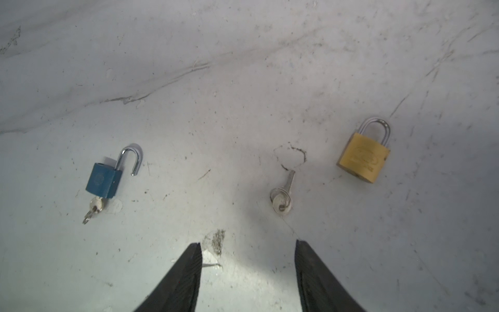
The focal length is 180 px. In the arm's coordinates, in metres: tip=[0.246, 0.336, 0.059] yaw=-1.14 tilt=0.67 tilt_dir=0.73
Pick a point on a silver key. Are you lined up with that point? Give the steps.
Silver key: at (281, 200)
Spot straight below the gripper: (257, 230)
Offset right in the picture ~ 0.020 m
Offset up in the picture ~ 0.022 m
Picture right, in the arm's axes = (cos(yaw), sin(yaw)) = (cos(-1.14), sin(-1.14)) = (0.418, -0.909)
Picture up, in the arm's axes = (-sin(yaw), cos(yaw)) = (0.909, 0.418)
Move = offset right * picture right + offset up * picture up = 0.020 * (0.418, -0.909) + 0.022 * (0.909, 0.418) = (0.028, -0.009) m
Target = tip + move = (0.246, 0.336) + (0.028, -0.009) = (0.274, 0.327) m
Distance to move = sqrt(0.028**2 + (-0.009)**2) = 0.029 m
Lined up (within 0.02 m)? 0.029 >= 0.02, so no
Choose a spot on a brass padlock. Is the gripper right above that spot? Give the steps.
Brass padlock: at (364, 155)
Spot straight below the gripper: (257, 230)
Offset right in the picture ~ 0.076 m
Offset up in the picture ~ 0.051 m
Picture right, in the arm's axes = (cos(yaw), sin(yaw)) = (cos(-1.14), sin(-1.14)) = (0.418, -0.909)
Picture up, in the arm's axes = (-sin(yaw), cos(yaw)) = (0.909, 0.418)
Move = offset right * picture right + offset up * picture up = 0.076 * (0.418, -0.909) + 0.051 * (0.909, 0.418) = (0.078, -0.048) m
Target = tip + move = (0.246, 0.336) + (0.078, -0.048) = (0.324, 0.288) m
Distance to move = sqrt(0.078**2 + (-0.048)**2) = 0.092 m
Lined up (within 0.02 m)? 0.092 >= 0.02, so no
